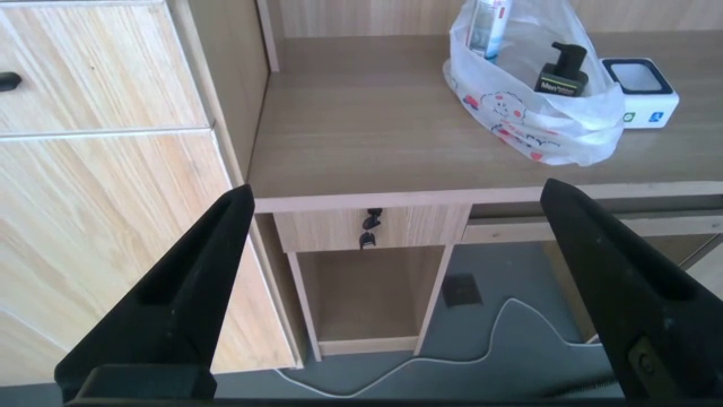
### Camera-to-spot at pixel column 114, row 101 range? A rough figure will do.
37 cm

### Of the spot at pixel column 598, row 309 and the spot at pixel column 512, row 387, which is a longer way from the camera?
the spot at pixel column 512, row 387

### So how far away from us is the spot at pixel column 186, row 84 in this picture? A rough figure will do.
36 cm

### the spot at pixel column 489, row 34 vs the spot at pixel column 392, row 340, which is further away
the spot at pixel column 392, row 340

### Let me check the distance from the spot at pixel column 467, row 304 to the spot at pixel column 489, row 34. A rough figure will do.
78 cm

### How much distance separates the camera from the spot at pixel column 467, row 304? A rough figure will do.
111 cm

### How far off is the spot at pixel column 512, row 387 from the spot at pixel column 392, row 340? A rough figure will do.
35 cm

### how far apart the spot at pixel column 114, row 101 and the spot at pixel column 186, row 84
A rough figure will do.
8 cm

